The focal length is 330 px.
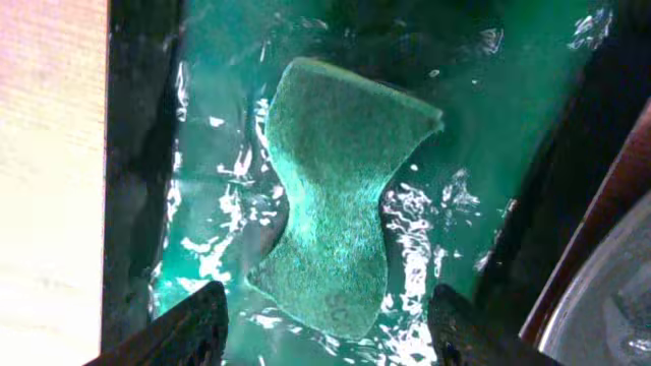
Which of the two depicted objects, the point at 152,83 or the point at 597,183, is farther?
the point at 152,83

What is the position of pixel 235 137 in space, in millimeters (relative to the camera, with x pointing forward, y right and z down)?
(172, -48, -24)

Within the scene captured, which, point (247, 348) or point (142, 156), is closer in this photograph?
point (142, 156)

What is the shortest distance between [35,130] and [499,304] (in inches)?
10.91

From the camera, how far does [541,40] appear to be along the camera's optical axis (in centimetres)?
13.7

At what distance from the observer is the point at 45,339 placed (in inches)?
9.55

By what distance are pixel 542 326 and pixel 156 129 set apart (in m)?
0.222

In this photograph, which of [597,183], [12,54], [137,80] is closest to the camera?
[597,183]

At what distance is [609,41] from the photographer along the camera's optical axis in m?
0.128

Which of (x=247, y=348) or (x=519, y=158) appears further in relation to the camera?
(x=247, y=348)

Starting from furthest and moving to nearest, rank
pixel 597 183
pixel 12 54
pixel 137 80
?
1. pixel 12 54
2. pixel 137 80
3. pixel 597 183

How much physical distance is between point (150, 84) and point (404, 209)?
0.448 ft

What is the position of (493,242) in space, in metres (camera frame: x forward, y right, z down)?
(0.164, 0.083, 0.029)

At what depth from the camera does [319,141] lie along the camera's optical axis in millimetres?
135

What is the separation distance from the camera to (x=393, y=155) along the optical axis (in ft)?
0.447

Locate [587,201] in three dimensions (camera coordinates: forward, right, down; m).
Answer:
(0.116, 0.092, 0.006)

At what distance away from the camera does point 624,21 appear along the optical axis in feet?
0.402

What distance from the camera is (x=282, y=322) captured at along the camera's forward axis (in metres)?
0.200

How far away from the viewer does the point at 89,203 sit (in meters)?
0.204

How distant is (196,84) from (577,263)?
0.686 ft

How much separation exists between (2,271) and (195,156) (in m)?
0.185

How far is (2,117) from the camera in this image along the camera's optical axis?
197 mm

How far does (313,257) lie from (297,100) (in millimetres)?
70
